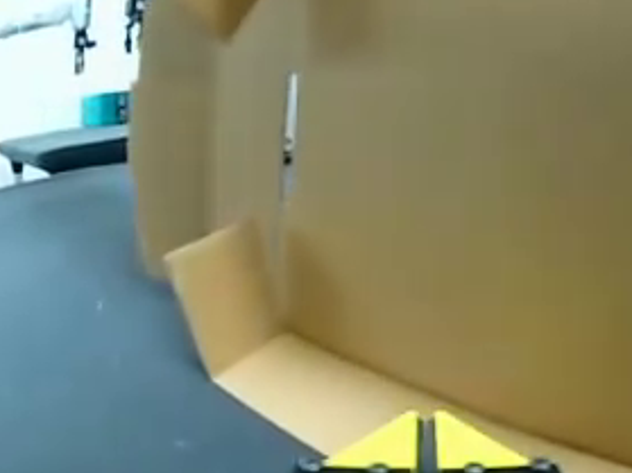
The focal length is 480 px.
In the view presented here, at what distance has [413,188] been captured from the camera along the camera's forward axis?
136 mm

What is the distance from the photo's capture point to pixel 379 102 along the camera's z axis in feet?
0.465

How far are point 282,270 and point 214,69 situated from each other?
0.085 m

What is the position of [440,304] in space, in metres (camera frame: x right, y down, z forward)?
(0.036, 0.020, 0.133)

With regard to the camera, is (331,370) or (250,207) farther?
(250,207)

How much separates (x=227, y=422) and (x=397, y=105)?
108 mm

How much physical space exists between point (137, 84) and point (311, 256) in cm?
11.5

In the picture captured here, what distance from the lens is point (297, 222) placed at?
0.557ft

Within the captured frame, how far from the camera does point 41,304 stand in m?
0.214

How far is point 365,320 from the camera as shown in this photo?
0.154m

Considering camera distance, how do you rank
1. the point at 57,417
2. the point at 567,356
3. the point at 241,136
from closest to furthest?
the point at 567,356 < the point at 57,417 < the point at 241,136

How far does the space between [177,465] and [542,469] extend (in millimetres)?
92

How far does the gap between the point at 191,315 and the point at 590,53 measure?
0.461 ft

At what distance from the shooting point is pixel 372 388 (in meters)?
0.147

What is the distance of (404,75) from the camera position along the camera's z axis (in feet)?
0.442

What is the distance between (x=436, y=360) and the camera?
0.136 m

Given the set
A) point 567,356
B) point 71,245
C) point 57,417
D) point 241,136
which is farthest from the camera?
point 71,245

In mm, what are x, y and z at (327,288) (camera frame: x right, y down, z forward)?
(4, 18, 164)

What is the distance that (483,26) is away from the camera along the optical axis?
0.380 ft

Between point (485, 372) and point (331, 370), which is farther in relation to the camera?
point (331, 370)

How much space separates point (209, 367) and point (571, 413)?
0.376 feet

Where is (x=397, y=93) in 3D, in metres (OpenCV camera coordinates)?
(0.023, -0.043, 0.137)

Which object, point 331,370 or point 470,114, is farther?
point 331,370
